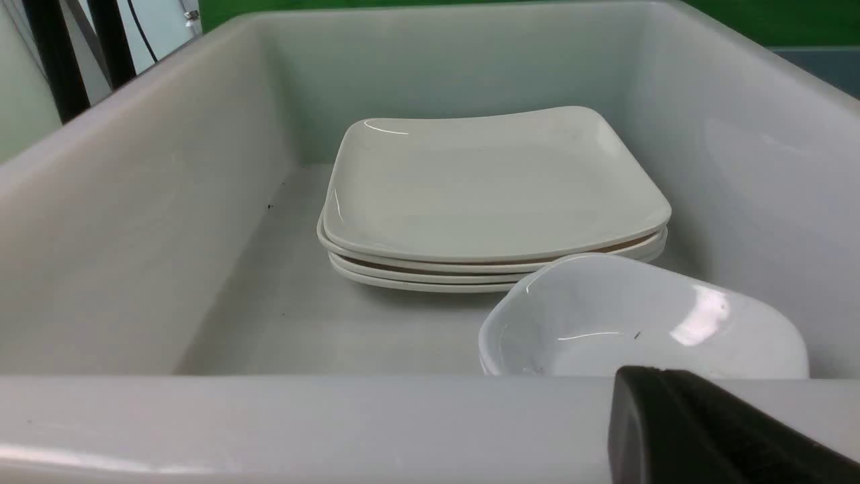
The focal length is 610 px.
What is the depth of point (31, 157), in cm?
26.5
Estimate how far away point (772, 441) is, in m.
0.089
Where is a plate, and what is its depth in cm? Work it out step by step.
Location: (512, 187)
Edges: (327, 197), (648, 177)
Size in the image = √((648 - 327)² + (197 - 177)²) = 322 px
True size ≈ 22.6 cm
Distance from the camera = focal length × true size / size in the image = 610 × 22.6 / 322 = 42.8 cm
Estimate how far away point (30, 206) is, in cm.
24.9
